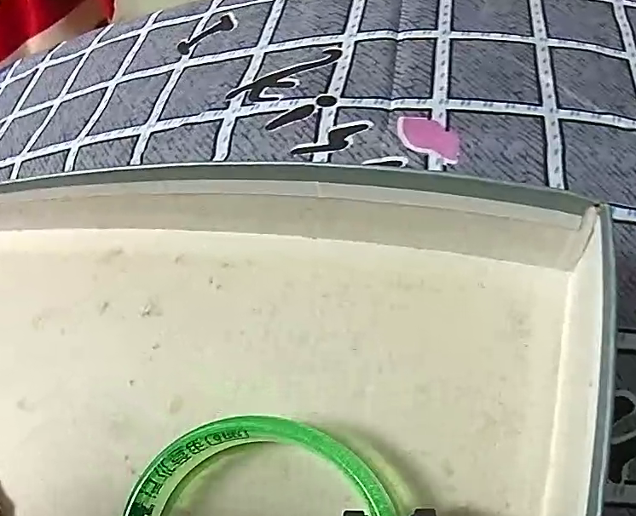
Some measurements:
(1) What's the camera depth reading for the surface at (102, 290) in cm?
Solution: 17.6cm
(2) What depth would a depth sensor at the camera report for the surface at (340, 439) in cm?
Solution: 13.1cm
(3) Say the depth of the surface at (134, 228). (in cm)
Solution: 18.4cm
(4) Which of the surface at (182, 331) and the surface at (332, 403) is at the front, depth-wise?
Solution: the surface at (332, 403)
(5) How far away does the surface at (465, 358) sit from the point where this was shot in cm?
Solution: 13.5cm
(6) I'm checking: the surface at (83, 51) further than 70cm from the camera? Answer yes or no.
Solution: no
(7) Estimate the real-world distance between the surface at (102, 290) and the surface at (182, 331). (in cm)
Solution: 4.0cm
(8) Kindly provide the distance between the surface at (340, 439) and the surface at (134, 228). (in cm)
Solution: 10.8cm
